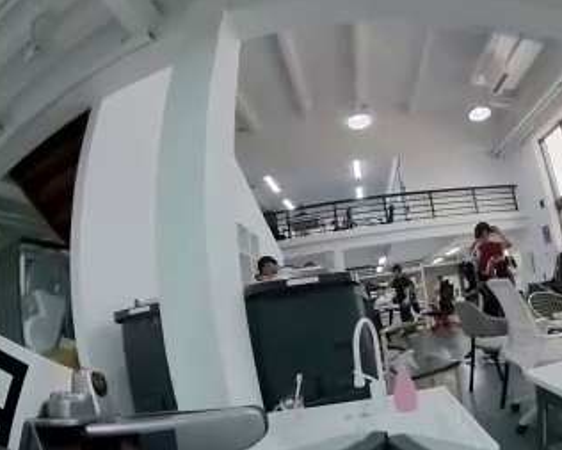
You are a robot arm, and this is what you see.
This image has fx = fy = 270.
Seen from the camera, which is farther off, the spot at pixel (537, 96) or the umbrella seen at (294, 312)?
I don't see any umbrella in this image.
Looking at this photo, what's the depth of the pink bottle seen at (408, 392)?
Around 0.72 m
